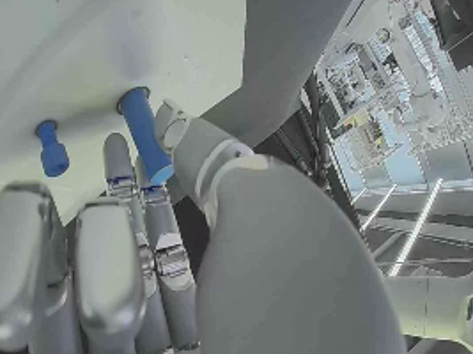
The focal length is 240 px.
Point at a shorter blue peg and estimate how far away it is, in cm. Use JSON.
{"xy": [52, 146], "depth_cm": 9.7}
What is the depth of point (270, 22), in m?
0.160
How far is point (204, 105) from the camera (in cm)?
22.0
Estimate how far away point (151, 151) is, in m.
0.124
